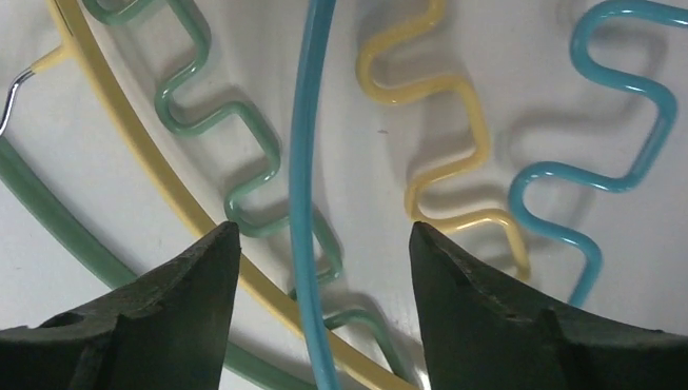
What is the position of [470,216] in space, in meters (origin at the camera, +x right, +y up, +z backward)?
(0.044, -0.007, -0.159)

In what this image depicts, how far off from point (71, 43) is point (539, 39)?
154mm

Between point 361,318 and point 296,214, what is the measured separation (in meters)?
0.06

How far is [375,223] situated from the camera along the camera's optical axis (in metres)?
0.17

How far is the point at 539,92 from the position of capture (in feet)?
0.46

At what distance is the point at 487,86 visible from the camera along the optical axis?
0.472 ft

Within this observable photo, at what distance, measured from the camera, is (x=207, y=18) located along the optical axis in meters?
0.15

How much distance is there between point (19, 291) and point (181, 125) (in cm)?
14.1

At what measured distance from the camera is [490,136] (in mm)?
149

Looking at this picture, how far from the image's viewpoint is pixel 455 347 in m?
0.10

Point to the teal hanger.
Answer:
[6, 161]

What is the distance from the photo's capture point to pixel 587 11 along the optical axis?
0.13m

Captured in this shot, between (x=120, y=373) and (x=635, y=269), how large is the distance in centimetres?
15.9

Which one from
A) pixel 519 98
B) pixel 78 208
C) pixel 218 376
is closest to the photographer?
pixel 218 376

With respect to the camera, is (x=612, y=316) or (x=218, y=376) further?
(x=612, y=316)

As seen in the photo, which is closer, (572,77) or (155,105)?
(572,77)

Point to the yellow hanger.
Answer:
(133, 135)

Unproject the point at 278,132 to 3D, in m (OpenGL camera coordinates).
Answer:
(-0.024, 0.023, -0.165)

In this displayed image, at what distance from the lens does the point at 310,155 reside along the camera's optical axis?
153mm
